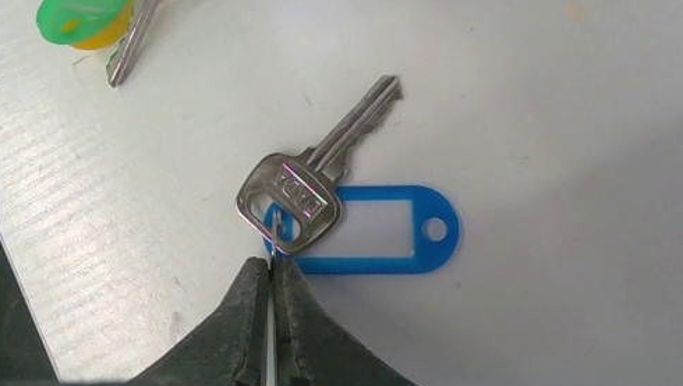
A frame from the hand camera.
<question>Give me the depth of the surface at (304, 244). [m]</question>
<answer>0.150 m</answer>
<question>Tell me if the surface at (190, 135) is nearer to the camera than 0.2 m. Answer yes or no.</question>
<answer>yes</answer>
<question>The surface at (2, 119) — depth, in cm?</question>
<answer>15.5 cm</answer>
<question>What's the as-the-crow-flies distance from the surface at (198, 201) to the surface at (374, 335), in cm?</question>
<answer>5.6 cm</answer>
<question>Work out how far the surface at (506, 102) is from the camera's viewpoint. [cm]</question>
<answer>15.8 cm</answer>
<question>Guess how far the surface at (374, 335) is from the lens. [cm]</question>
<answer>15.0 cm</answer>
